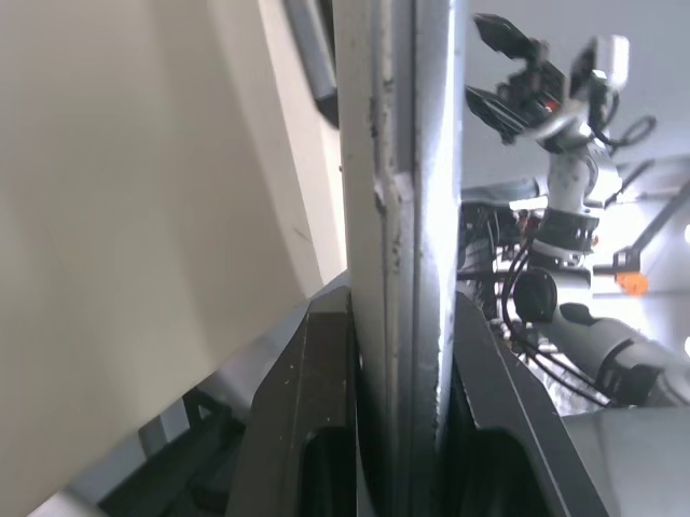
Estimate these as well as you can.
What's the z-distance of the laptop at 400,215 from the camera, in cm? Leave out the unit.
5.6

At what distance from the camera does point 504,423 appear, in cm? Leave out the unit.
5.8

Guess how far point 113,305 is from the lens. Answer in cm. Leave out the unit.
13.3

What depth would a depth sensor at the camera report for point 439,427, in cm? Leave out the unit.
6.1

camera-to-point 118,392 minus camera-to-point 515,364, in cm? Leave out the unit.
6.3

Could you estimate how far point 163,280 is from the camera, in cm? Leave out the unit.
15.2

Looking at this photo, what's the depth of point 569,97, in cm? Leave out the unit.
40.6

